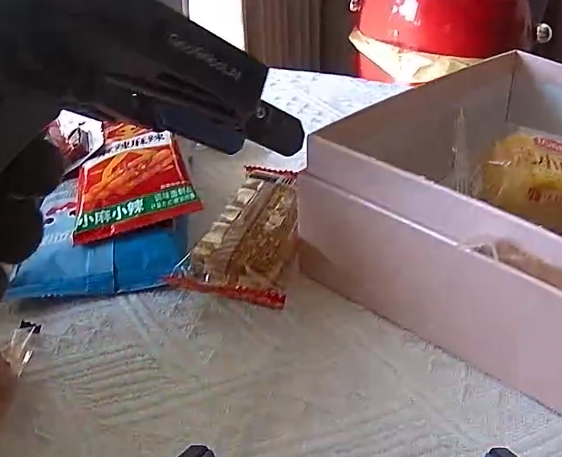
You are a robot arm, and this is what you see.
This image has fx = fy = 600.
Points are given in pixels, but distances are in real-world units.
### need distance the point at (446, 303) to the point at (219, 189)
Just about 155 mm.

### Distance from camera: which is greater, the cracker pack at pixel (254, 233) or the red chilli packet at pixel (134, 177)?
The more distant is the red chilli packet.

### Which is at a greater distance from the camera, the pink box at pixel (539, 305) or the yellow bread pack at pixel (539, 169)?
Probably the yellow bread pack.

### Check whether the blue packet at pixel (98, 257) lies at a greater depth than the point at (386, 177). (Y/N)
Y

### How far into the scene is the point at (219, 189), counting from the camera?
The camera is 325 mm from the point at (219, 189).

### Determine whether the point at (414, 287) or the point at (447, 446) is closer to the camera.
That's the point at (447, 446).

